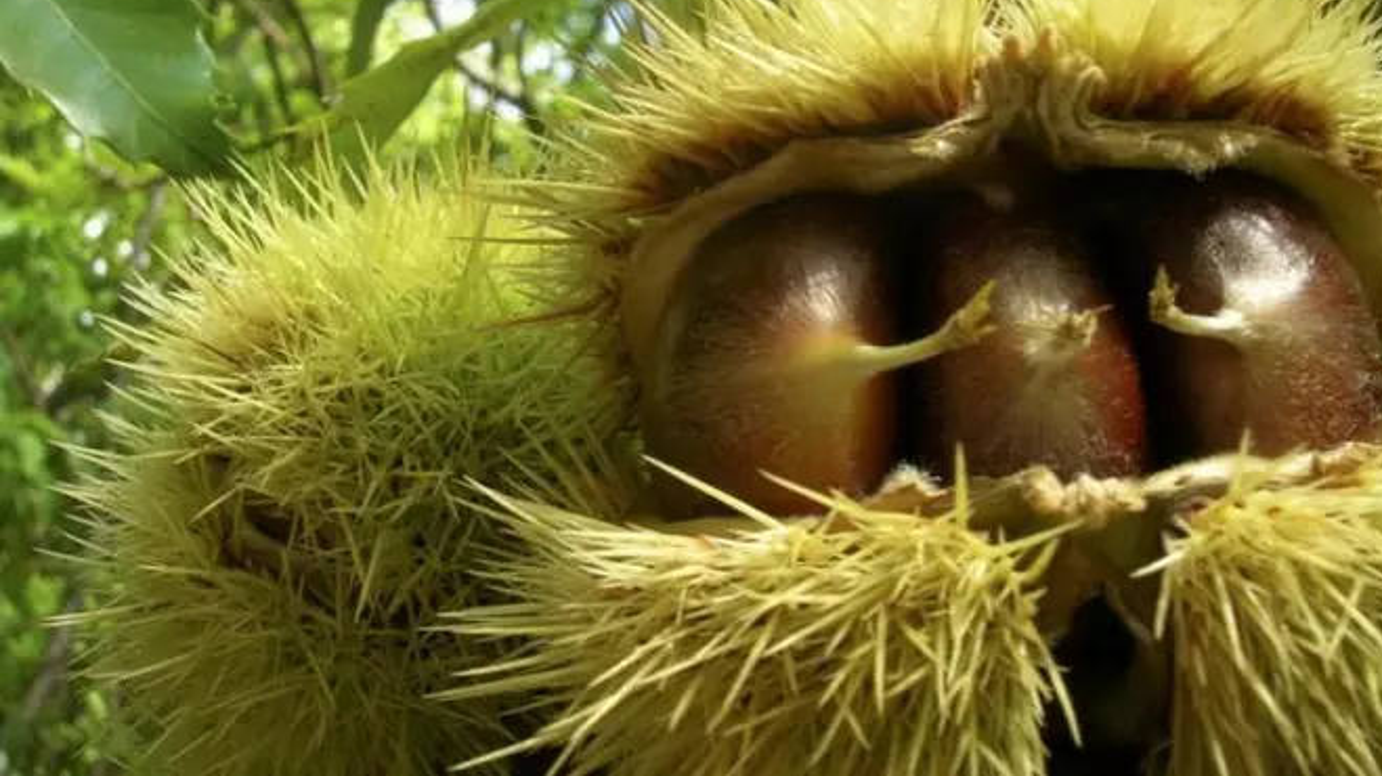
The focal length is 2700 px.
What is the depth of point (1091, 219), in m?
0.24
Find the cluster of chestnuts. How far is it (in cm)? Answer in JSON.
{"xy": [1009, 332], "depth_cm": 22.4}
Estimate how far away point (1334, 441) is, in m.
0.23
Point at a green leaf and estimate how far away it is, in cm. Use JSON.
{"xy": [489, 22], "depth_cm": 30.2}
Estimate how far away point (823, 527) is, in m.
0.22
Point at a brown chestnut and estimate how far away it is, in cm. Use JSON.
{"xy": [785, 359], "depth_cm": 22.7}
